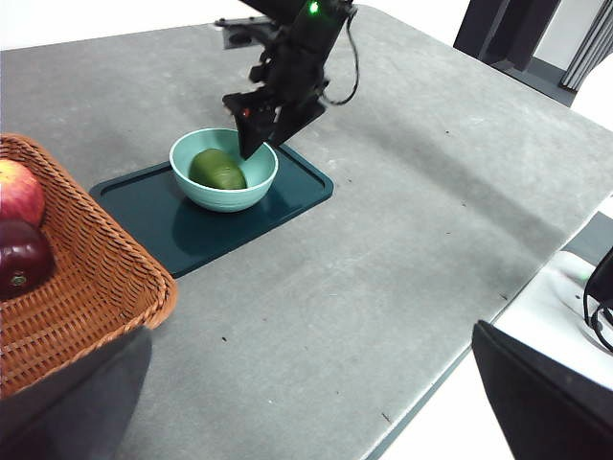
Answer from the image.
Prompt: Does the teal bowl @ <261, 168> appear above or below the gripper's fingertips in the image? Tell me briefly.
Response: The teal bowl @ <261, 168> appears above the gripper's fingertips in the image.

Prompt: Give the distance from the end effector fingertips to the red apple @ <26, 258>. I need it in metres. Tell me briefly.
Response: 0.338 meters.

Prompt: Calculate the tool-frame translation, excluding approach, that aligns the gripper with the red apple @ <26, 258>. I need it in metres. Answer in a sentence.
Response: Move the gripper 0.239 meters to the left and 0.077 meters down.

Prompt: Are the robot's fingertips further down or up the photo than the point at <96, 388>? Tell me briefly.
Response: The robot's fingertips are further up in the photo.

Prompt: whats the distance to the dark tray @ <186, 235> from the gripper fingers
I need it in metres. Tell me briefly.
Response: About 0.384 meters straight-line.

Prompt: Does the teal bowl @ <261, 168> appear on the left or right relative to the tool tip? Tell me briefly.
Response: I'd say left.

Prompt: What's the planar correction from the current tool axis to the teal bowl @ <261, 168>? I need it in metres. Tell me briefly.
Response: Go 0.067 meters to the left and 0.045 meters down.

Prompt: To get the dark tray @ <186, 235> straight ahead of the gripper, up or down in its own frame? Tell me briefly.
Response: It's down in the gripper's frame.

